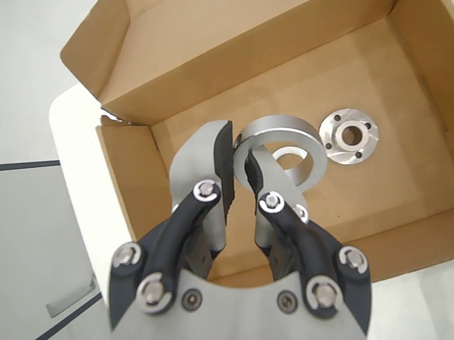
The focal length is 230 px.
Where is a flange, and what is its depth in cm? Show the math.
Pixel: (329, 137)
Edges: (340, 109), (360, 162)
Span in pixels = √((360 - 340)² + (162 - 109)²) = 57 px
True span ≈ 5.6 cm
Depth = focal length · true span / span in pixels = 230 · 5.6 / 57 = 22.6 cm
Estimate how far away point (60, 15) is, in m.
1.261
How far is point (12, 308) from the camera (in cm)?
38.2
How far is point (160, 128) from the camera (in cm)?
28.3
